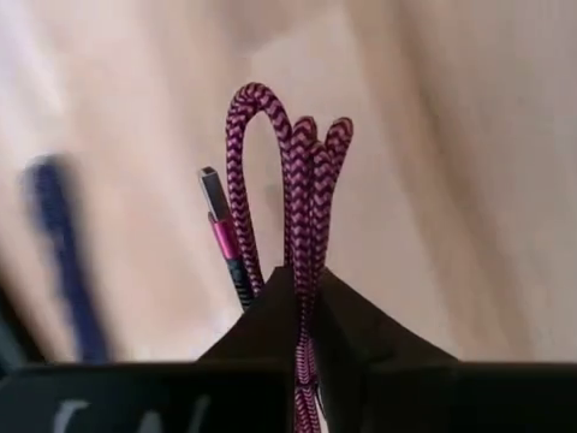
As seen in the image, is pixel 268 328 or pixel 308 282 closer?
pixel 268 328

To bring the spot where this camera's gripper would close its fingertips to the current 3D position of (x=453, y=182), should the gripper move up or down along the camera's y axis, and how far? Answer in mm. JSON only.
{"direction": "up", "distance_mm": 32}

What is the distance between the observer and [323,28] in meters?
0.140

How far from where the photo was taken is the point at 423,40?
0.129 meters

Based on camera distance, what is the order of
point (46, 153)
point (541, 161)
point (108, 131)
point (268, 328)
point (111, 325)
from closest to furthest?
point (268, 328) → point (541, 161) → point (108, 131) → point (46, 153) → point (111, 325)

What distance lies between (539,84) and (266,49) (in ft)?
0.305

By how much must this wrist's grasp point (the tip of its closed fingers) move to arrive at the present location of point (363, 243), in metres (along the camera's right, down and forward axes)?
(0.026, -0.009, 0.052)

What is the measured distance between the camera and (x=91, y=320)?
260mm

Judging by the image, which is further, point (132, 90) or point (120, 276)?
point (120, 276)

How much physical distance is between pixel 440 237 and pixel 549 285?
3.9cm

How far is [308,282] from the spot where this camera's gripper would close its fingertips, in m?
0.020

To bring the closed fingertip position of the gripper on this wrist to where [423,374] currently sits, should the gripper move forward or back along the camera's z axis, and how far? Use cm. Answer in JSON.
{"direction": "back", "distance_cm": 6.8}

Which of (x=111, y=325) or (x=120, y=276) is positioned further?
(x=111, y=325)

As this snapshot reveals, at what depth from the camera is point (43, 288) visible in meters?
0.270

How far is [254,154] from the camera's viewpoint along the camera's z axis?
16.7 centimetres

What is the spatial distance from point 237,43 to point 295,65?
26 millimetres

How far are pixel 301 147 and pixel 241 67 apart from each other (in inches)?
3.42

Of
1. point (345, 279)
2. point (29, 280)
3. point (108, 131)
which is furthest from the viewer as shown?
point (29, 280)

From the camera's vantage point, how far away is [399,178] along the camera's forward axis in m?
0.147

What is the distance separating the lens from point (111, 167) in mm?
205

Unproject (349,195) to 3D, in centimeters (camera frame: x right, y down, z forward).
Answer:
(2.4, -0.8, 15.7)

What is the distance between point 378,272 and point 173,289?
0.116 metres

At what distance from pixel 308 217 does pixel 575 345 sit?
0.122 meters

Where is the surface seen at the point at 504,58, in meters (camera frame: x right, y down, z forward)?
(0.066, -0.049, 0.123)

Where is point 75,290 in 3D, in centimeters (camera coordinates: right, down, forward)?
(-14.5, 5.0, 25.5)

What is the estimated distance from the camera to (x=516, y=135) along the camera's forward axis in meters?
0.128

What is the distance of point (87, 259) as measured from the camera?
0.784 ft
